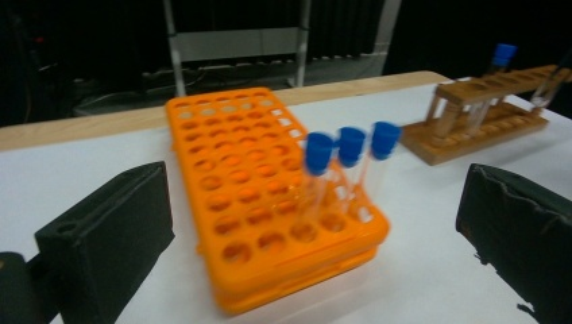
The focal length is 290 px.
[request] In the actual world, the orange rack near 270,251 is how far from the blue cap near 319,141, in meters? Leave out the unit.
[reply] 0.078
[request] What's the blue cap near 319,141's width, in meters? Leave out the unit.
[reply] 0.013
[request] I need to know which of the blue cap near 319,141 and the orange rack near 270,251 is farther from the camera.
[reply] orange rack
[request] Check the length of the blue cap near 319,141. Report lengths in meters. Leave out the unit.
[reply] 0.022
